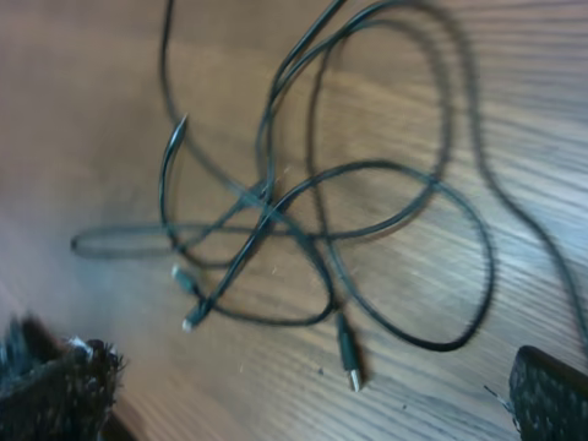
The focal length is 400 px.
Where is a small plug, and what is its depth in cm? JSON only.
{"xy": [349, 353], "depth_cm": 26.3}
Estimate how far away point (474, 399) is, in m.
0.23
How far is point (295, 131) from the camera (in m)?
0.32
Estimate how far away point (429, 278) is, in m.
0.25
